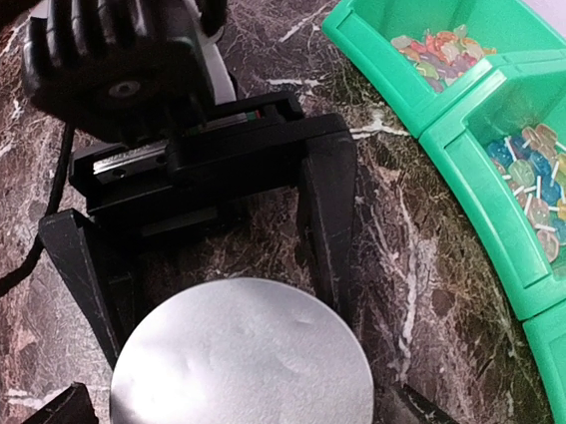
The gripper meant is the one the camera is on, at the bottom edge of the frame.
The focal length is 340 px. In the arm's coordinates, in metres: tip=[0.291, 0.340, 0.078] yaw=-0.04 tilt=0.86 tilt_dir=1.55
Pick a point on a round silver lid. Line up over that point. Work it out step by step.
Round silver lid: pixel (243, 377)
Spot straight below the gripper: (238, 408)
Offset right in the image ≈ 0.002 m
Offset up in the image ≈ 0.010 m
Image right, in the arm's axes = (cos(yaw), sin(yaw)) = (cos(-0.04), sin(-0.04)) = (0.999, -0.040)
Image up, in the arm's axes = (-sin(yaw), cos(yaw)) = (0.040, 0.999)
Move = offset right × image right + offset up × image up = 0.002 × (0.999, -0.040) + 0.010 × (0.040, 0.999) = (0.002, 0.010) m
Goal = tip + move = (0.291, 0.340) + (0.002, 0.010) = (0.293, 0.350) m
Distance to move = √(0.002² + 0.010²) = 0.010 m
Lined up before the move (within 0.02 m)? 0.010 < 0.02, so yes
